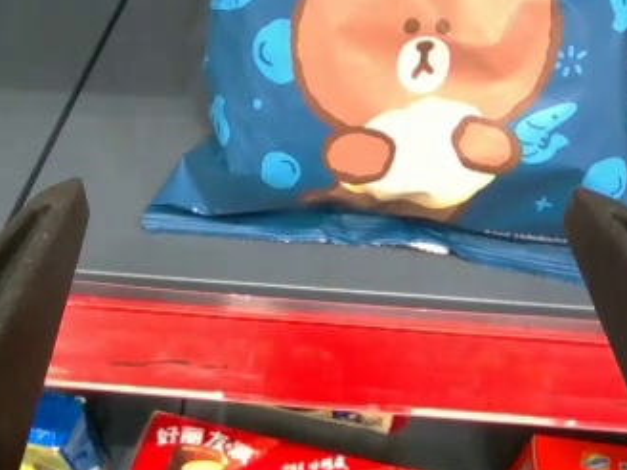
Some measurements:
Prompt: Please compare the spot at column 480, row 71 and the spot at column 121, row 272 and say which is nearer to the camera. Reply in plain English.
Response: That would be the spot at column 480, row 71.

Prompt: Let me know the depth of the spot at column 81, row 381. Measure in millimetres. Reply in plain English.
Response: It's about 232 mm away.

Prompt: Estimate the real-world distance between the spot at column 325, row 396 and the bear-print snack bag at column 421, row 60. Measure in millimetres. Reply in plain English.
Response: Roughly 120 mm.

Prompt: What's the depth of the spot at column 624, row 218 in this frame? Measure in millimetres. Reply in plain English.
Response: 108 mm, roughly.

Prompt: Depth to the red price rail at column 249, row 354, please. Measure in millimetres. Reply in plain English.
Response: The red price rail at column 249, row 354 sits about 220 mm away.

